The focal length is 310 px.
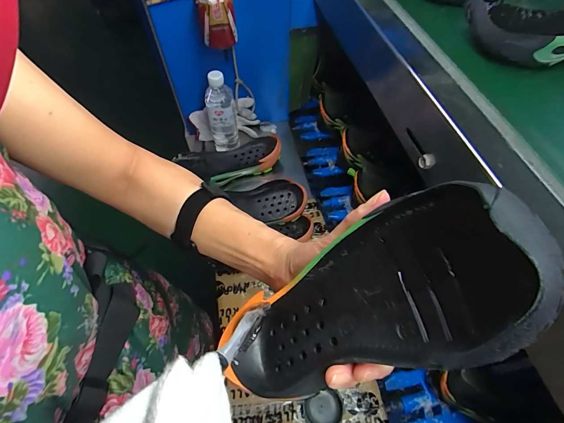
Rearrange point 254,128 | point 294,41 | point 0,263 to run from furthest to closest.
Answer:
1. point 254,128
2. point 294,41
3. point 0,263

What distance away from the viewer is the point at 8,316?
15.6 centimetres

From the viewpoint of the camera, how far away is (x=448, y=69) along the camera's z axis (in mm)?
358

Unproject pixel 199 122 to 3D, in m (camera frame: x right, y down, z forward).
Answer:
(-0.211, -0.227, 0.801)

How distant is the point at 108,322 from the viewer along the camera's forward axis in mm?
303

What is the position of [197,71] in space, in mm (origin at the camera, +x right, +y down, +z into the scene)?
(-193, -319, 712)

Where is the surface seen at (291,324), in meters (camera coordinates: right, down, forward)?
(0.007, 0.089, 0.248)

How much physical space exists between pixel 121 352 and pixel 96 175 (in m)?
0.171

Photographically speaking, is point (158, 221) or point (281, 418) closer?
point (158, 221)

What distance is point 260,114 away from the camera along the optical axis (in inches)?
34.76

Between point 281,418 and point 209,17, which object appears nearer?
point 281,418

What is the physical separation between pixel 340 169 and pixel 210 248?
0.571 meters

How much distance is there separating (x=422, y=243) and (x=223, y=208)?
193 millimetres

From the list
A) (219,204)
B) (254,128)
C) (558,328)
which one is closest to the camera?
(558,328)

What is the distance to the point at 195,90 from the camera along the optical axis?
0.743 meters

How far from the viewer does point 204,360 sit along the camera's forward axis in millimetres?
200

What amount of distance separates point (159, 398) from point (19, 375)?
72mm

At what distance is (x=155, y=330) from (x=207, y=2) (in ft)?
1.775

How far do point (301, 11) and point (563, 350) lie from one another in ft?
2.290

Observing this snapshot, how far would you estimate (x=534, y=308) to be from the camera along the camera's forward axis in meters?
0.108

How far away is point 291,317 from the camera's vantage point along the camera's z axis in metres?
0.250

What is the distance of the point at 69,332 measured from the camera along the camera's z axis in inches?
7.78
